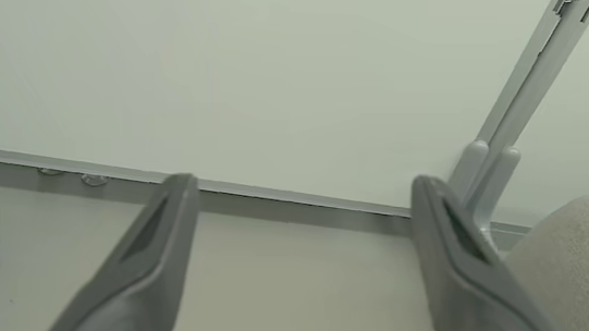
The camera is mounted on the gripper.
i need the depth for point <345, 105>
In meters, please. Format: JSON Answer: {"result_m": 0.792}
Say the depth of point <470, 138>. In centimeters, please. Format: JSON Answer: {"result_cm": 87.1}
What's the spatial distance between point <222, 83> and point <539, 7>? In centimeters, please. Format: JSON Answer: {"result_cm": 46.3}
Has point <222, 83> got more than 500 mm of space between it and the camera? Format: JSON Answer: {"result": true}
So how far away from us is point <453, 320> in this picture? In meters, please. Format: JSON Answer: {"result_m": 0.085}
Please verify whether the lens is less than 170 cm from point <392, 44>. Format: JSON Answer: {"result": true}
